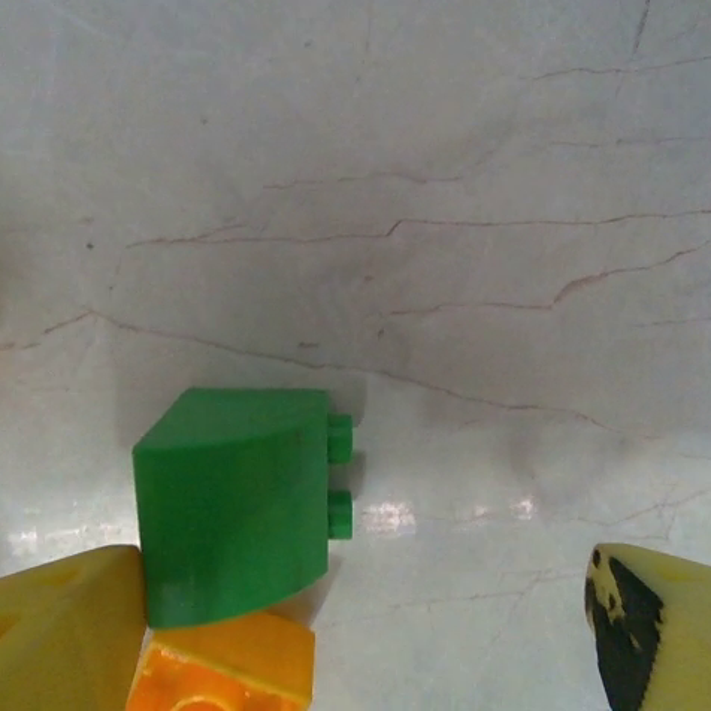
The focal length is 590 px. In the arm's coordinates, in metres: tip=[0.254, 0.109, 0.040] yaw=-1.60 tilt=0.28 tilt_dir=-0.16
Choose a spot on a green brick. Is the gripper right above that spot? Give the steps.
Green brick: pixel (238, 502)
Spot straight below the gripper: (361, 516)
Gap right in the image ≈ -0.019 m
Gap up in the image ≈ 0.012 m
Image right, in the arm's axes = (cos(yaw), sin(yaw)) = (cos(-1.60), sin(-1.60)) = (-0.029, -1.000)
Image up, in the arm's axes = (-sin(yaw), cos(yaw)) = (1.000, -0.029)
Move = gap right × image right + gap up × image up = -0.019 × (-0.029, -1.000) + 0.012 × (1.000, -0.029) = (0.013, 0.019) m
New position = tip + move = (0.254, 0.109) + (0.013, 0.019) = (0.267, 0.128) m
Length of the move = √(0.013² + 0.019²) = 0.023 m
Lined up (within 0.02 m)? 0.023 ≥ 0.02, so no
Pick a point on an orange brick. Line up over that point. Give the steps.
Orange brick: pixel (223, 666)
Spot straight below the gripper: (361, 516)
Gap right in the image ≈ -0.025 m
Gap up in the image ≈ -0.023 m
Image right, in the arm's axes = (cos(yaw), sin(yaw)) = (cos(-1.60), sin(-1.60)) = (-0.029, -1.000)
Image up, in the arm's axes = (-sin(yaw), cos(yaw)) = (1.000, -0.029)
Move = gap right × image right + gap up × image up = -0.025 × (-0.029, -1.000) + (-0.023) × (1.000, -0.029) = (-0.022, 0.026) m
New position = tip + move = (0.254, 0.109) + (-0.022, 0.026) = (0.232, 0.135) m
Length of the move = √((-0.022)² + 0.026²) = 0.034 m
Lined up to begin with (within 0.02 m)? 0.034 ≥ 0.02, so no
